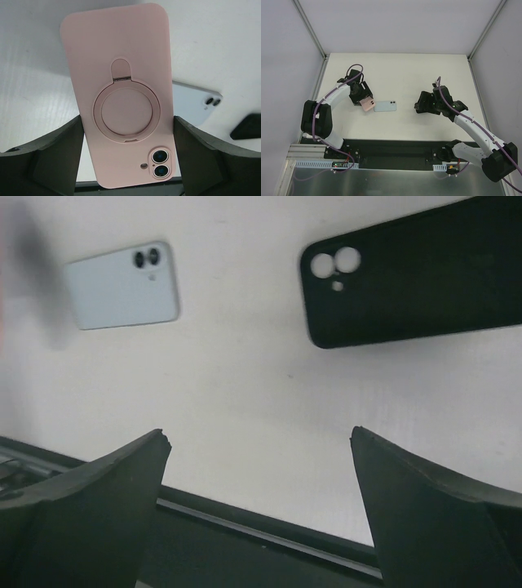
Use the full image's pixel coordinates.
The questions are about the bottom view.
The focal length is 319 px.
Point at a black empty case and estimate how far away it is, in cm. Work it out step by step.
Location: (416, 274)
Endpoints: (408, 216), (423, 337)
Span in pixels = √((423 - 408)² + (337 - 216)²) = 122 px
True span ≈ 7.6 cm
Distance from the camera = focal length · true span / span in pixels = 319 · 7.6 / 122 = 19.9 cm
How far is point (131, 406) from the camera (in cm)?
36.1
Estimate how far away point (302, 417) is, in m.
0.270
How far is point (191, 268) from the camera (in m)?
0.278
